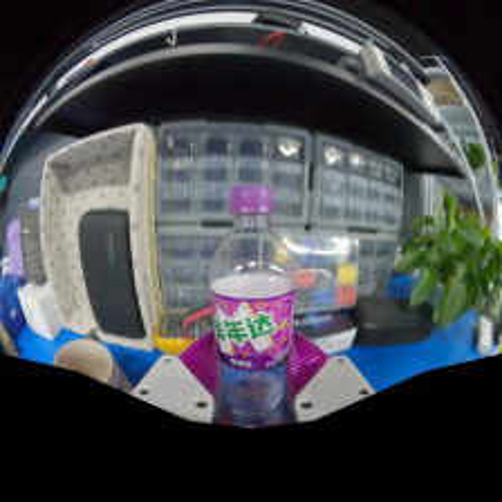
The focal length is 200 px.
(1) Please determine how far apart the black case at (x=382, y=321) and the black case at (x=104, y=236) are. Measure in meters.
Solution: 0.458 metres
